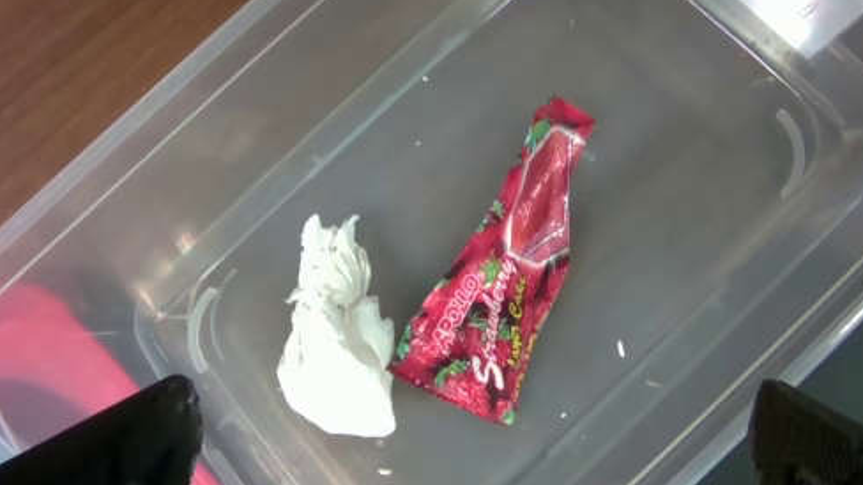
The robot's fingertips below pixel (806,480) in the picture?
No.
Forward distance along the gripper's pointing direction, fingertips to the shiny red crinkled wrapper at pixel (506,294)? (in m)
About 0.135 m, forward only.
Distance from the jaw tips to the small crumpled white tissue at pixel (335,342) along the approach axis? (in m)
Around 0.111 m forward.
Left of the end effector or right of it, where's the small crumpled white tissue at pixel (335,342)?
Easy: left.
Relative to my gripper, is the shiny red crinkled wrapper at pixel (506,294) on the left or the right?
The answer is right.
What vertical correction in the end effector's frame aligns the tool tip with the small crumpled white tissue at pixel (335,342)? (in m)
It's 0.077 m down.
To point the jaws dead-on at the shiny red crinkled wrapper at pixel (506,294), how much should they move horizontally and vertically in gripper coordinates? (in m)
You'd move 0.013 m right and 0.070 m down.
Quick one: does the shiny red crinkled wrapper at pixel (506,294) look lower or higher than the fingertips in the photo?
In the photo, the shiny red crinkled wrapper at pixel (506,294) appears higher than the fingertips.
